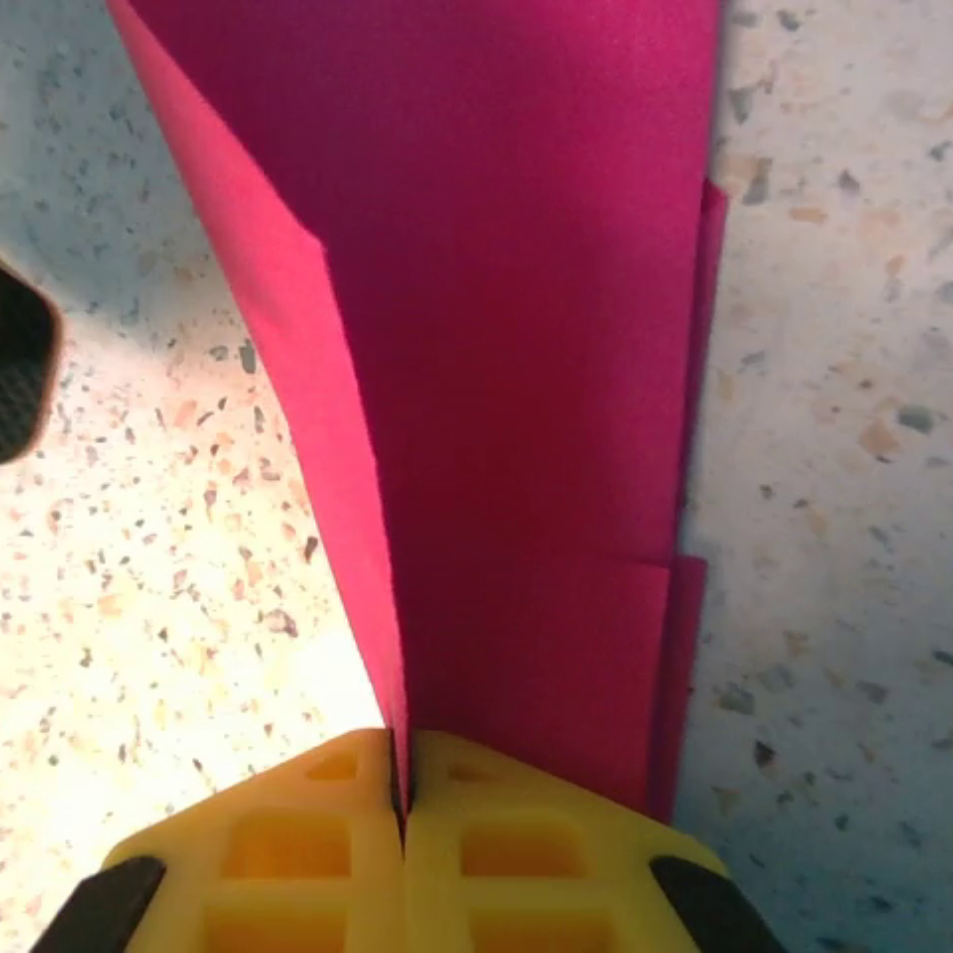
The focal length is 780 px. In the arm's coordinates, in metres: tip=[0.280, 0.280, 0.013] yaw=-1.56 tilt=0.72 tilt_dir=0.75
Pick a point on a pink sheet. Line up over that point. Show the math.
Pink sheet: at (445, 193)
Spot straight below the gripper: (426, 761)
Offset right in the picture ≈ 0.008 m
Offset up in the picture ≈ 0.068 m
Picture right, in the arm's axes = (cos(yaw), sin(yaw)) = (cos(-1.56), sin(-1.56)) = (0.011, -1.000)
Picture up, in the arm's axes = (-sin(yaw), cos(yaw)) = (1.000, 0.011)
Move = offset right × picture right + offset up × picture up = 0.008 × (0.011, -1.000) + 0.068 × (1.000, 0.011) = (0.068, -0.007) m
Target = tip + move = (0.280, 0.280) + (0.068, -0.007) = (0.348, 0.273) m
Distance to move = √(0.068² + (-0.007)²) = 0.068 m
Lined up before moving (within 0.02 m)? 0.068 ≥ 0.02, so no
